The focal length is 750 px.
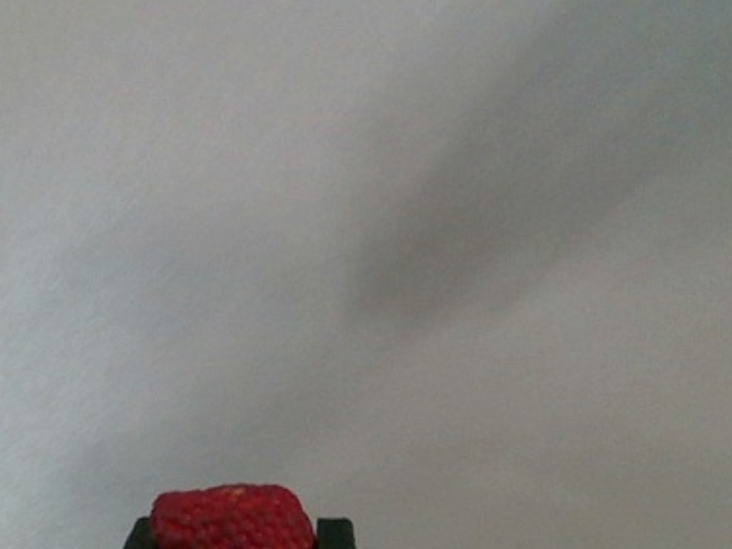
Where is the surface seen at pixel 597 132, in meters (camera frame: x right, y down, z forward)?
(0.067, -0.041, 0.227)

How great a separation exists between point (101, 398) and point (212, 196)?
0.082 m

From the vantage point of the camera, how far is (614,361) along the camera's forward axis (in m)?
0.247

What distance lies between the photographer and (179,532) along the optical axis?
5.65 inches

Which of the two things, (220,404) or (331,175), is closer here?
(331,175)

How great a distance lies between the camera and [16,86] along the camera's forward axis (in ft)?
0.721

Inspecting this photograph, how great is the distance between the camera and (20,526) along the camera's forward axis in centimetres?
26.6

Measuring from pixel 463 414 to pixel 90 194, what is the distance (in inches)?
5.53

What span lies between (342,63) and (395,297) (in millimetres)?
74

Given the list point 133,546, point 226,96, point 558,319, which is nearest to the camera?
point 133,546

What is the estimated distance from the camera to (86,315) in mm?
242

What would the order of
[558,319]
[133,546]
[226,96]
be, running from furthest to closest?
[558,319], [226,96], [133,546]

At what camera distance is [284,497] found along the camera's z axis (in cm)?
15.4

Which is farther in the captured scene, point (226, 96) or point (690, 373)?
point (690, 373)

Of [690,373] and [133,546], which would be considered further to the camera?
[690,373]

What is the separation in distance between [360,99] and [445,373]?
0.302 feet

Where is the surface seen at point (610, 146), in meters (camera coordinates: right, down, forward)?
(0.071, -0.038, 0.228)

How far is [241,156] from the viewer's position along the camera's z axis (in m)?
0.228

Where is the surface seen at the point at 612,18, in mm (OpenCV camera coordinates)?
(69, -72, 218)

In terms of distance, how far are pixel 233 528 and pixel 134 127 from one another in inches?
5.20

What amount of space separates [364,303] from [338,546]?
4.25 inches

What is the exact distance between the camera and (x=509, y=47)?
0.220 metres

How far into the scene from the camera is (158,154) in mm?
227
